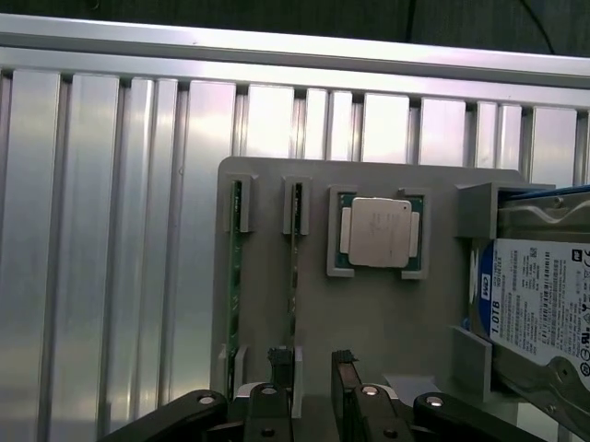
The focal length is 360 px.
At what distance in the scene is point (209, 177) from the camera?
24.4cm

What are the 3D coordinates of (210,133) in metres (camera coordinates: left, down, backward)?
(0.057, -0.063, -0.246)

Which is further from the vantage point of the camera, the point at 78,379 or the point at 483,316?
the point at 78,379

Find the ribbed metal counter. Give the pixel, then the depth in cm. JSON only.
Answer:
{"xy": [111, 229], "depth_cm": 24.4}

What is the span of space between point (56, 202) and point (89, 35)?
115 mm

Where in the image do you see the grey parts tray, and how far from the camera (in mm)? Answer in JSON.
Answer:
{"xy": [370, 322], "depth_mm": 240}

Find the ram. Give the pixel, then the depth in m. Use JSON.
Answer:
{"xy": [295, 267], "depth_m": 0.230}

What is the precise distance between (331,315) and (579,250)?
13.9cm

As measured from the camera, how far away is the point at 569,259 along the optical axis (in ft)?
0.508

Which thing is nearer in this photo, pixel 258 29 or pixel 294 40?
pixel 294 40

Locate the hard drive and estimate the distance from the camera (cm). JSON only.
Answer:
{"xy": [539, 305], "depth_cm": 17.1}

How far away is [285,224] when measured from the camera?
8.54 inches

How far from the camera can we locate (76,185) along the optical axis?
0.243m

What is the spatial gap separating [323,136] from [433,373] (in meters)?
0.177

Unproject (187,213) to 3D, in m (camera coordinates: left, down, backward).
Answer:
(0.072, -0.008, -0.243)

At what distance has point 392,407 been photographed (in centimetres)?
9.6

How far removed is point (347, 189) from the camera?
23.0 cm

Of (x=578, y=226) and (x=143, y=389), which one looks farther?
(x=143, y=389)

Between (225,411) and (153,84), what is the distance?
0.730 feet

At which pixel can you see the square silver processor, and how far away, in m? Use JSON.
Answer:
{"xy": [377, 231], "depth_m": 0.227}

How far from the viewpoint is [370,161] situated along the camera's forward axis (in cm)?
24.8

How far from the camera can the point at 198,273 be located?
0.795 feet
